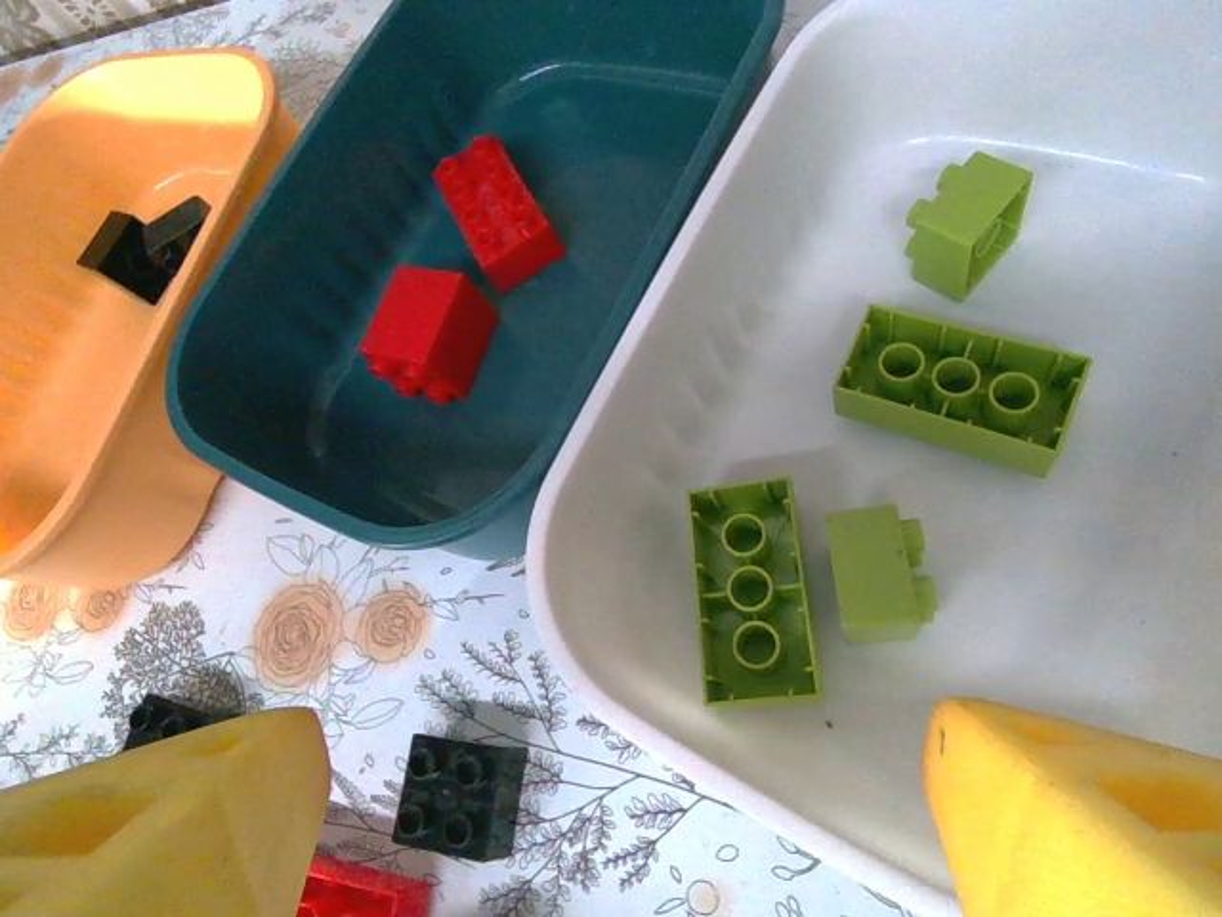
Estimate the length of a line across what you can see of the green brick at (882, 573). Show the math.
Physical size ~ 2.0 cm
Edge pixels: (834, 582), (911, 569)
Size in pixels = sqrt((911 - 834)**2 + (582 - 569)**2) = 78 px
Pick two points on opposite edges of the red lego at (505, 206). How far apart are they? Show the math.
Physical size ~ 3.1 cm
Edge pixels: (462, 233), (529, 192)
Size in pixels = sqrt((529 - 462)**2 + (233 - 192)**2) = 79 px
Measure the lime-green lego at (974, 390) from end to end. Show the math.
Physical size ~ 6.3 cm
Edge pixels: (850, 354), (1070, 419)
Size in pixels = sqrt((1070 - 850)**2 + (419 - 354)**2) = 229 px
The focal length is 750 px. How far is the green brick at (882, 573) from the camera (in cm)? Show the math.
Distance = focal length * physical size / size in pixels = 750 * 2.0 / 78 = 19.2 cm
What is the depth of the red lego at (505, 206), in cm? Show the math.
Distance = focal length * physical size / size in pixels = 750 * 3.1 / 79 = 29.4 cm
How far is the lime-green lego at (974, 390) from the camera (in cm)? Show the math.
Distance = focal length * physical size / size in pixels = 750 * 6.3 / 229 = 20.6 cm
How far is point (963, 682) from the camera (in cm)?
20.7
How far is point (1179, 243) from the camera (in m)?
0.231
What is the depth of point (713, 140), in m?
0.222
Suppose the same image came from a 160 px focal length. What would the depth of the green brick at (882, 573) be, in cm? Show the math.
Distance = focal length * physical size / size in pixels = 160 * 2.0 / 78 = 4.1 cm
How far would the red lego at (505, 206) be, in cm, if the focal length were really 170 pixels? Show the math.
Distance = focal length * physical size / size in pixels = 170 * 3.1 / 79 = 6.7 cm
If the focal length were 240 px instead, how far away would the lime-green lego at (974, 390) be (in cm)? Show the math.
Distance = focal length * physical size / size in pixels = 240 * 6.3 / 229 = 6.6 cm
